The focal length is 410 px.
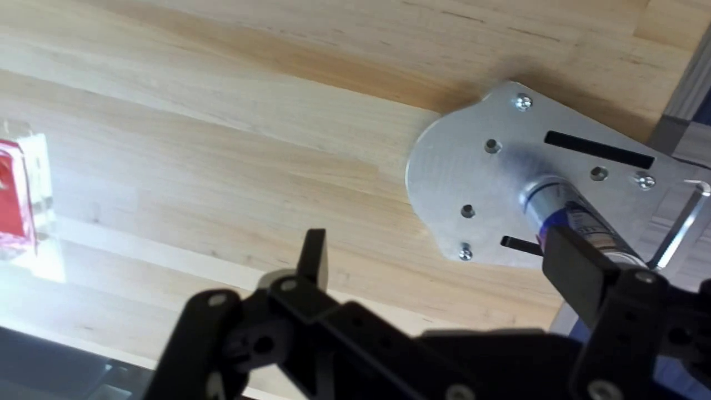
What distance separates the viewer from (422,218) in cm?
42.3

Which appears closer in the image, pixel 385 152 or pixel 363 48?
pixel 363 48

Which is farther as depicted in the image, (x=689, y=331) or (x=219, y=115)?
(x=219, y=115)

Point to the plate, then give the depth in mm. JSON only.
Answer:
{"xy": [472, 160], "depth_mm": 393}

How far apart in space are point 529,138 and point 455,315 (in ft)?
0.752

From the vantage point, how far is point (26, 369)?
108.1 cm

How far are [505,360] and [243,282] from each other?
0.470 metres

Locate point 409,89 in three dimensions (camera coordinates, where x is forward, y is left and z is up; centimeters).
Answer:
(39.9, -4.9, 11.0)

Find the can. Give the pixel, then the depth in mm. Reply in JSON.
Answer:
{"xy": [578, 214], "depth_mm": 326}

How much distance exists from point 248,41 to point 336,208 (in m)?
0.195

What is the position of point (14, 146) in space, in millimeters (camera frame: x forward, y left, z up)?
(495, 417, 66)

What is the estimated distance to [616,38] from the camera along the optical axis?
0.354m

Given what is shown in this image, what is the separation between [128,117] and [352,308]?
0.458 meters

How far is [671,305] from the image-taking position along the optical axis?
11.2 cm

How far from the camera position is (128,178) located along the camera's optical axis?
0.488 metres

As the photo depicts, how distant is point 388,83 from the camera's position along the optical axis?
0.399m

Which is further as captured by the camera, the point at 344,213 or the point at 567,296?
the point at 344,213

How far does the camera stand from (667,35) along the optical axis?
1.139ft

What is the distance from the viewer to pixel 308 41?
397 mm
